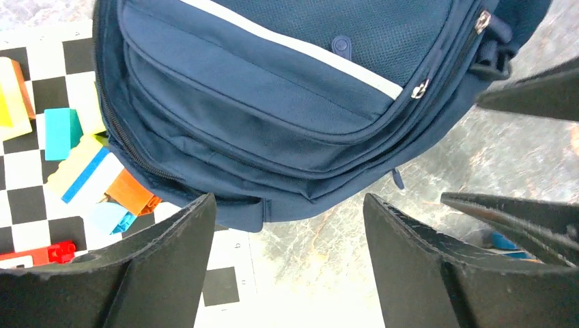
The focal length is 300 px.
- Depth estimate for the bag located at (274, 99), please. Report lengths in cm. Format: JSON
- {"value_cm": 20.3}
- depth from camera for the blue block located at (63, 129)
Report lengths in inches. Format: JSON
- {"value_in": 11.1}
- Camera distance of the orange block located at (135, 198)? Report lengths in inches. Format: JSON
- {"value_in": 10.7}
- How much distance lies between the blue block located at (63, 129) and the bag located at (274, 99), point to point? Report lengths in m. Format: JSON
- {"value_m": 0.224}
